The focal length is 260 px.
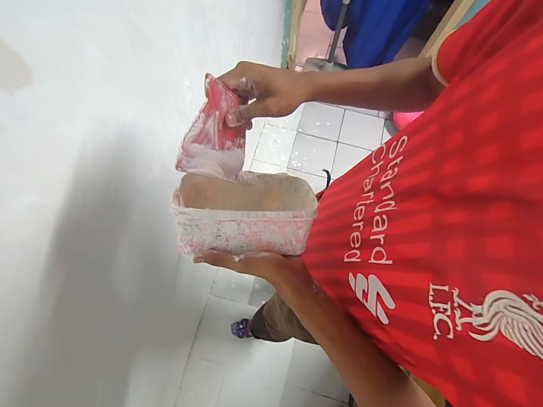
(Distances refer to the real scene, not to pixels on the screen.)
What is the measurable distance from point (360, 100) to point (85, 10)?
1327 mm

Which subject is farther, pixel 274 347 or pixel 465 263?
pixel 274 347

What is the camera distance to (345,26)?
1.889m

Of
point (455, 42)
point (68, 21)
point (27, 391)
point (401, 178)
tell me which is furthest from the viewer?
point (68, 21)

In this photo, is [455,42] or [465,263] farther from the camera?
[455,42]

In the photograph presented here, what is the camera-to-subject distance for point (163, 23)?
1337 millimetres

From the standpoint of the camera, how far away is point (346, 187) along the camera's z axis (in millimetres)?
414

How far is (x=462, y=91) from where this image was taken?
0.227m

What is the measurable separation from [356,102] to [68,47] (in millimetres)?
1467

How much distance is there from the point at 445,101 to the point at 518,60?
0.204 feet

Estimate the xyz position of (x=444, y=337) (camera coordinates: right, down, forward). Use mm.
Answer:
(116, 90, 171)

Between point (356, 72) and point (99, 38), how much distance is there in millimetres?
1382

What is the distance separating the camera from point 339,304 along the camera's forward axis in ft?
1.164

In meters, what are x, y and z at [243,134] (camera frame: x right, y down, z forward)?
(-0.038, -0.093, 0.347)

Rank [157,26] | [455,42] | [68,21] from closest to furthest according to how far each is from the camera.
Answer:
[455,42] < [68,21] < [157,26]

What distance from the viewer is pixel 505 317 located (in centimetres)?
14.1

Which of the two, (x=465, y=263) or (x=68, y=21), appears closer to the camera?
(x=465, y=263)

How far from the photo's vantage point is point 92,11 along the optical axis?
1.097m

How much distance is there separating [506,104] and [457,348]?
0.551 ft

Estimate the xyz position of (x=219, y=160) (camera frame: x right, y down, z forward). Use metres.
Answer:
(-0.064, -0.054, 0.320)

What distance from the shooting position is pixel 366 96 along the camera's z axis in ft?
1.298

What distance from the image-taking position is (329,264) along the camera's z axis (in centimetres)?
35.8

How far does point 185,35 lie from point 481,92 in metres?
1.658
